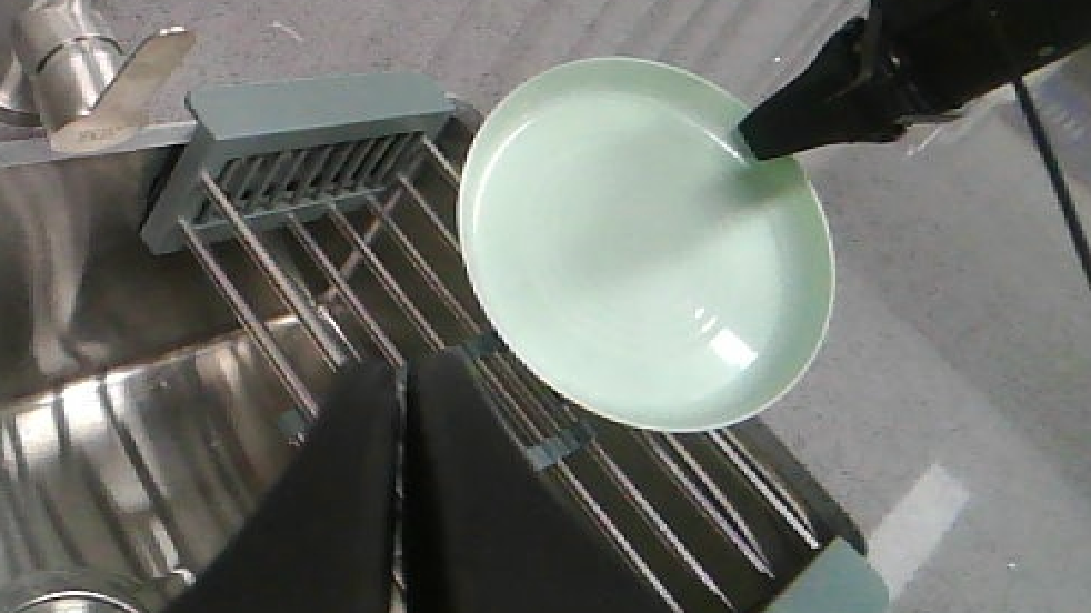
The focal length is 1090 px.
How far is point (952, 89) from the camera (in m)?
0.438
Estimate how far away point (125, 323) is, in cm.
60.4
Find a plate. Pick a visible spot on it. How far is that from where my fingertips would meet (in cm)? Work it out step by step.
Where the fingertips would meet: at (390, 443), depth ≈ 12.0 cm
Plate: at (649, 265), depth ≈ 51.8 cm
Ahead = object depth − fingertip depth = 51.8 − 12.0 = 39.8 cm
Right of the fingertips ≈ 12.4 cm
Down from the fingertips ≈ 1.5 cm
Straight-line distance = √(ahead² + right² + down²) = √(39.8² + 12.4² + 1.5²) = 41.7 cm
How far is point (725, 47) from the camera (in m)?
0.995
